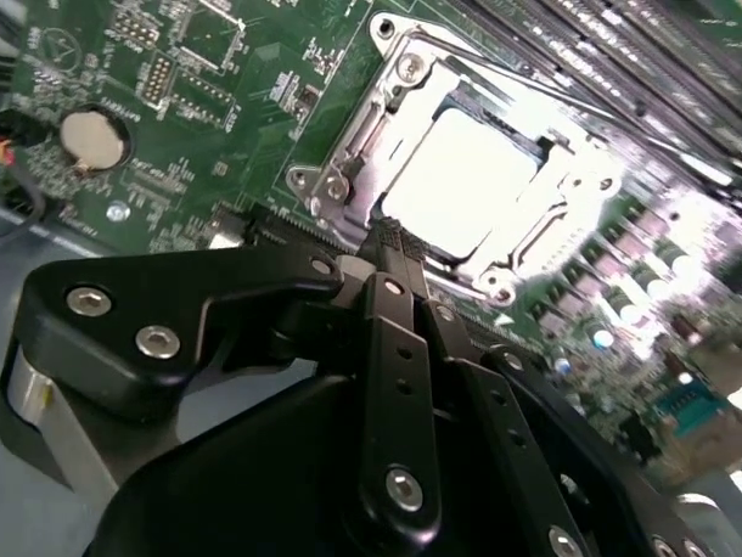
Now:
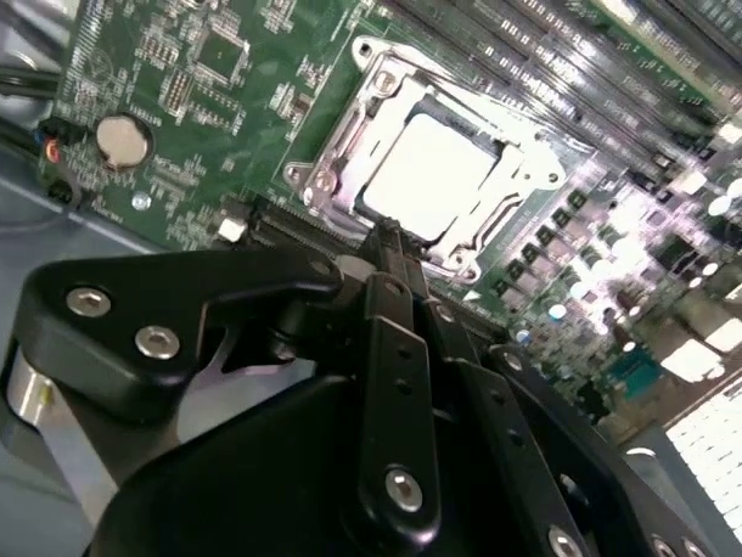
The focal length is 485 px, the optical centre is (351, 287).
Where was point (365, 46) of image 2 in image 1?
[387, 24]
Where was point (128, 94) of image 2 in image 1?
[99, 83]
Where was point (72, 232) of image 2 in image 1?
[36, 249]
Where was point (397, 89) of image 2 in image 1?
[424, 77]
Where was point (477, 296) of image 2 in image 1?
[510, 320]
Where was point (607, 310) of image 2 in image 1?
[660, 336]
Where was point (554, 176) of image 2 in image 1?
[608, 182]
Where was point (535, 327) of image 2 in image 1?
[576, 355]
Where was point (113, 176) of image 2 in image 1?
[84, 182]
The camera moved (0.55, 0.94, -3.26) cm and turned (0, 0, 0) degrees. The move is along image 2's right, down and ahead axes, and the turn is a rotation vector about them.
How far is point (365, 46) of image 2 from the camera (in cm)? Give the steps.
Match in image 1: (387, 24)
Lens distortion: small
Without the rotation = (387, 24) rotated by (0, 0, 0) degrees = (387, 24)
Parallax in x = 387 − 365 = 22 px
Pixels from centre = 387 − 351 = 36 px
Depth = (focal length × move right − pixels from centre × move ahead) ÷ parallax = (485 × 0.55 − 36 × (-3.26)) ÷ 22 = (266.75 − (-117.36)) ÷ 22 = 384.11 ÷ 22 = 17.5 cm
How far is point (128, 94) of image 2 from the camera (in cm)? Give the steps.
Match in image 1: (99, 83)
Lens distortion: small
Without the rotation = (99, 83) rotated by (0, 0, 0) degrees = (99, 83)
Parallax in x = 99 − 128 = -29 px
Pixels from centre = 99 − 351 = -252 px
Depth = (focal length × move right − pixels from centre × move ahead) ÷ parallax = (485 × 0.55 − (-252) × (-3.26)) ÷ (-29) = (266.75 − 821.52) ÷ (-29) = -554.77 ÷ (-29) = 19.1 cm
